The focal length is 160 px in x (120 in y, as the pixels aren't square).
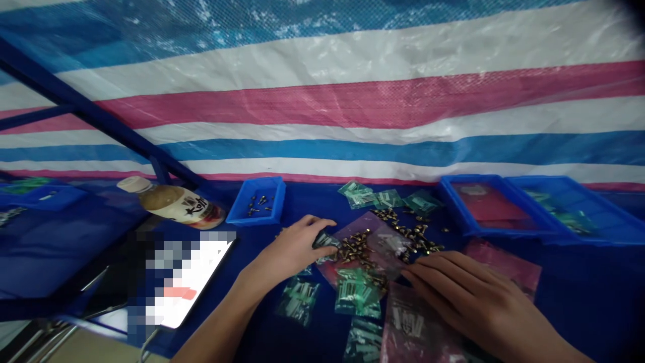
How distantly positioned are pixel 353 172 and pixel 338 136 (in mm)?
133

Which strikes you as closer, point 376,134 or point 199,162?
point 376,134

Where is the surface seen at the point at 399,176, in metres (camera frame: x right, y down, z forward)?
(0.183, -0.020, 0.371)

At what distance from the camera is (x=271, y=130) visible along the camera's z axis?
1.028 feet

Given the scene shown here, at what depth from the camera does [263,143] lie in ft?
1.222

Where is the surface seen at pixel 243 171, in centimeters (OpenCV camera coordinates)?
(-22.7, -4.4, 45.7)

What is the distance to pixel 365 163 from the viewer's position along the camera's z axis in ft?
1.196

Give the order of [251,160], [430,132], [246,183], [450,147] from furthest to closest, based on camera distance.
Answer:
[251,160] → [246,183] → [450,147] → [430,132]

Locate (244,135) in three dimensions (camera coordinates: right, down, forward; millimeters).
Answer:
(-172, -139, 353)

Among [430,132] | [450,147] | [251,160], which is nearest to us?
[430,132]

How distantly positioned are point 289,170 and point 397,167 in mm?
269

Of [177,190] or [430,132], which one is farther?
[177,190]

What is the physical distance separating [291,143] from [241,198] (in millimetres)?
201

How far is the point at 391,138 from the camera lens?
0.835 ft

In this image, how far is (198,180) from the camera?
1.618 ft

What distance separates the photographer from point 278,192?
352 mm

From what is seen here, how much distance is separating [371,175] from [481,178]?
0.693 ft

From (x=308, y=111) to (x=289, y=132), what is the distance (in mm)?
86

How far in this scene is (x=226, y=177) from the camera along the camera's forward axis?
0.479 m

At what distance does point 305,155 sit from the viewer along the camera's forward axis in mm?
379

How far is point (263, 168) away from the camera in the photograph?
0.442m

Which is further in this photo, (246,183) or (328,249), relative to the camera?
(246,183)

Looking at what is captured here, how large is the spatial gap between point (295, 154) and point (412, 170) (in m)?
0.269
